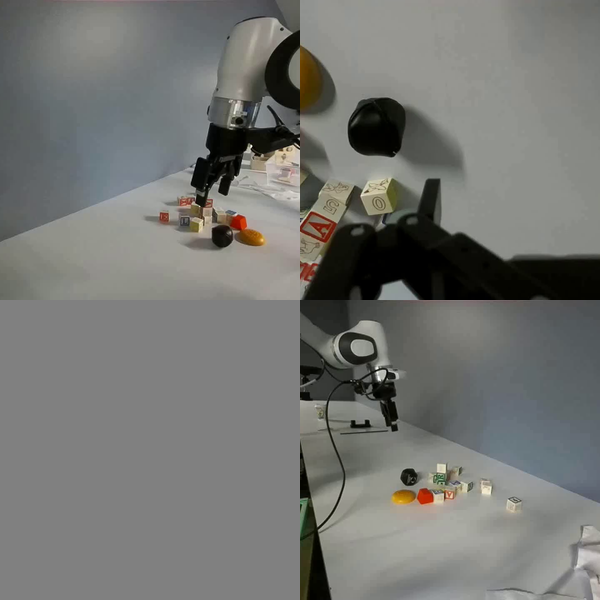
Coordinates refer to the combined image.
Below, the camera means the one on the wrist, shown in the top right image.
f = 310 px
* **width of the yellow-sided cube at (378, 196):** 3.9 cm
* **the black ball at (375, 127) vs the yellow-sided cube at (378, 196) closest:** the black ball
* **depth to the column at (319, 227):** 34.7 cm
